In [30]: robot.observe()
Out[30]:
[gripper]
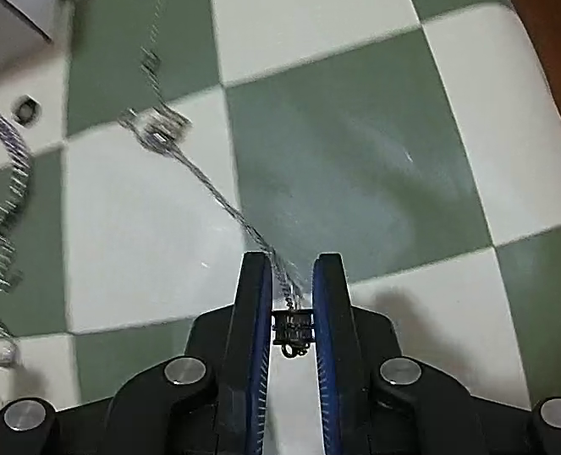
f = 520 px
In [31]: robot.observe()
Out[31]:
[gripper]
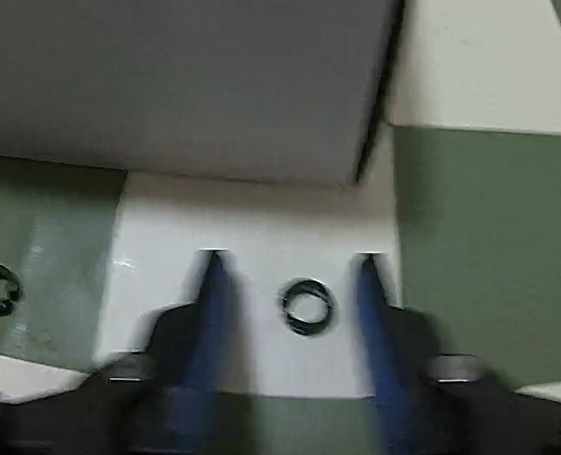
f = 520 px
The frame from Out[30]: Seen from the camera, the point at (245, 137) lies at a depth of 170 mm.
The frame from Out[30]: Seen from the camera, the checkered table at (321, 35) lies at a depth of 169 mm.
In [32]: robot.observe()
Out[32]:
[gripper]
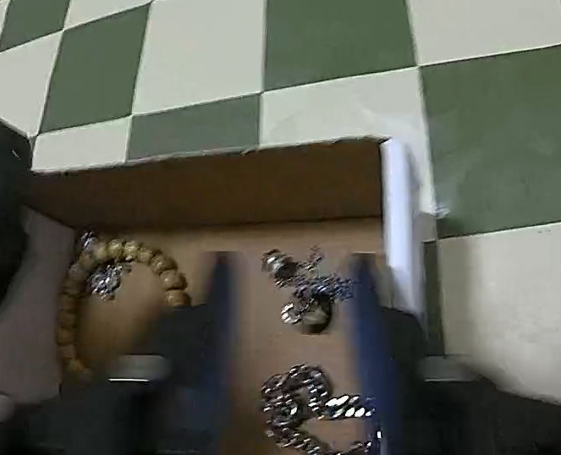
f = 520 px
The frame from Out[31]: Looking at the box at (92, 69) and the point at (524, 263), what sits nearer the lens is the box at (92, 69).
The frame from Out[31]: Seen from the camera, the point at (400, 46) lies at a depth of 89 mm.
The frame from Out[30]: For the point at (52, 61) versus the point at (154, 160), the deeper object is the point at (52, 61).
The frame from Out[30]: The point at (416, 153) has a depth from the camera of 150 mm.
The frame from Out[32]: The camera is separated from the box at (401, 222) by 128 mm.
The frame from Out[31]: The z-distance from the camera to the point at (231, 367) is 119 mm.
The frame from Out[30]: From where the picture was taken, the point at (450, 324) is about 138 mm away.
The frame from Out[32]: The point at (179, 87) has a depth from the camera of 251 mm.
